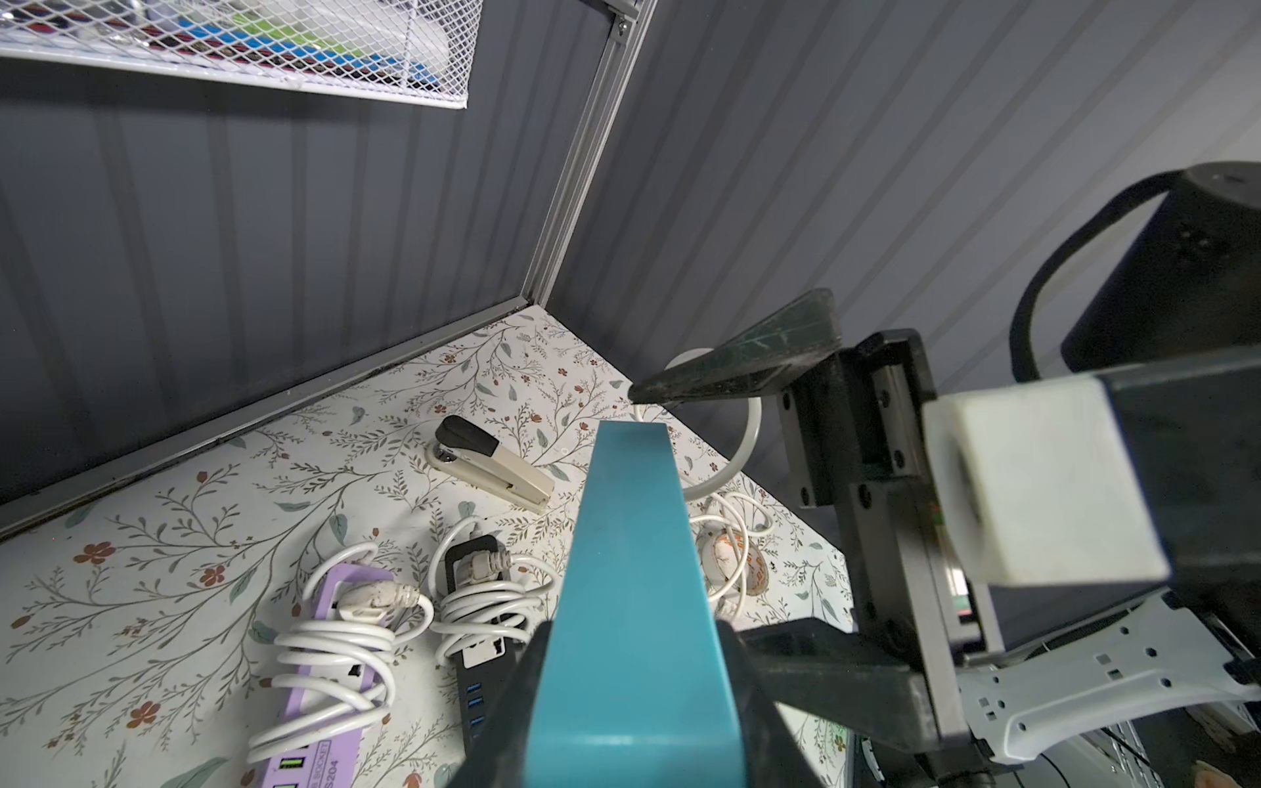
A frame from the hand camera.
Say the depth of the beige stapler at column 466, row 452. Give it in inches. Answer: It's roughly 19.3in from the lens.
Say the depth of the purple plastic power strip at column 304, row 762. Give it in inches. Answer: It's roughly 10.7in from the lens.
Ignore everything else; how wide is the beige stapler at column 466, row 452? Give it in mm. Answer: Probably around 57mm.
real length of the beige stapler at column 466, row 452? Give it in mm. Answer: close to 141mm
